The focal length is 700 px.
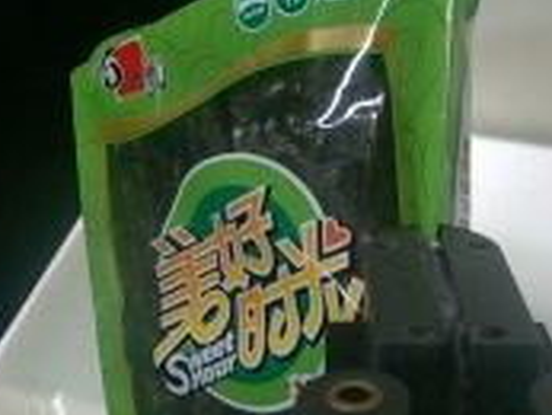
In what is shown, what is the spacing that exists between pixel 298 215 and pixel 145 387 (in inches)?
2.43

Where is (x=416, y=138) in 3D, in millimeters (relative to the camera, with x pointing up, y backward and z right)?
(12, -122, 25)

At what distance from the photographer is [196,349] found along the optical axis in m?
0.158

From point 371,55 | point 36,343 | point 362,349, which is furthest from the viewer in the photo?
point 36,343

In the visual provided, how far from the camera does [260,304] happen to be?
0.145 m

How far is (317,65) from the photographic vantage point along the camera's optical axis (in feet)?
0.453

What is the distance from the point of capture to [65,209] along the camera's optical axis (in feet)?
3.480

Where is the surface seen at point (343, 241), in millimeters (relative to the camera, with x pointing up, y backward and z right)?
(-6, -131, 13)

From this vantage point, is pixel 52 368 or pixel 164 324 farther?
pixel 52 368

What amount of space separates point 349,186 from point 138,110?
0.067 metres

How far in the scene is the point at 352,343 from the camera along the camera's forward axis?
90 mm

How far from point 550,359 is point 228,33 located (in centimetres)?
10.7

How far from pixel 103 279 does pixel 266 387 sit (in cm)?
5.9

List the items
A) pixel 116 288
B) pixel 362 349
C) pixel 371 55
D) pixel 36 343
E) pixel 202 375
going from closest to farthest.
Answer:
pixel 362 349
pixel 371 55
pixel 202 375
pixel 116 288
pixel 36 343

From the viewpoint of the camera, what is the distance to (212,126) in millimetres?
161

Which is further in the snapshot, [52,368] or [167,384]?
[52,368]

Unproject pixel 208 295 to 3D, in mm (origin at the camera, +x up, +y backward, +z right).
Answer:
(-20, -156, -14)

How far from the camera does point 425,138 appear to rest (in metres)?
0.120

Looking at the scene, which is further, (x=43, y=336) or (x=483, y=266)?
(x=43, y=336)

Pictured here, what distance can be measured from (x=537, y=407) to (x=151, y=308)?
11.6 cm

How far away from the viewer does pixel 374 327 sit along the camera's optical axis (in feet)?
0.268

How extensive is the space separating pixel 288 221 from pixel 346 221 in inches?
0.58

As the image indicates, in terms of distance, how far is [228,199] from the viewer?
155mm
